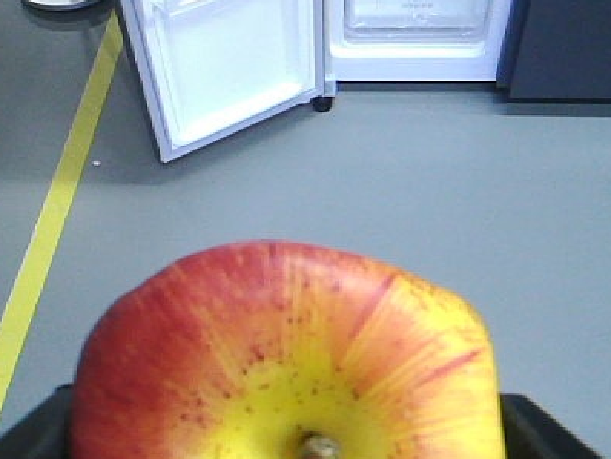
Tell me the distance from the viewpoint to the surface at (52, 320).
The distance between the lens and the surface at (52, 320) is 1.33m.
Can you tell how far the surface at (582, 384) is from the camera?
The picture puts the surface at (582, 384) at a depth of 1.21m.
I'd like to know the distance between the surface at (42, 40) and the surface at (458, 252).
Between the surface at (42, 40) and the surface at (458, 252), the distance is 1.15m.
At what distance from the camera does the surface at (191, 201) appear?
The range from the camera to the surface at (191, 201) is 1.50m.
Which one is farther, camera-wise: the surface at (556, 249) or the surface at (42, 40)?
Comparing the surface at (42, 40) and the surface at (556, 249), the more distant object is the surface at (42, 40).
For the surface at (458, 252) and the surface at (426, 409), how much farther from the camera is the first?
With the surface at (426, 409) set to zero depth, the surface at (458, 252) sits at 1.29m.
